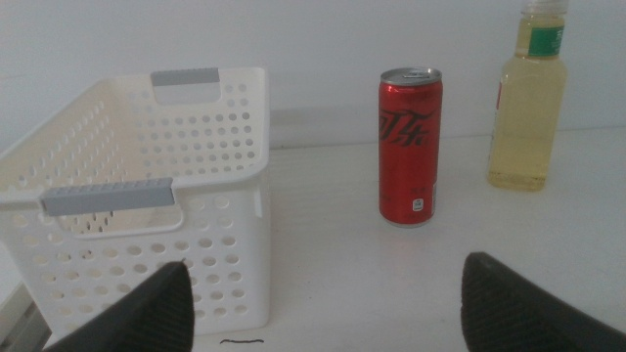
### Check if the yellow bottle at x=529, y=98 is closer to camera than pixel x=36, y=68.
yes

### Could you check which is nearer to the camera, pixel x=257, y=61 or pixel x=506, y=211? Tell me briefly.
Pixel x=506, y=211 is nearer.

### What's the camera's distance to pixel x=243, y=140? No need to be exact. Tell me briefly.
Roughly 52 centimeters from the viewpoint.

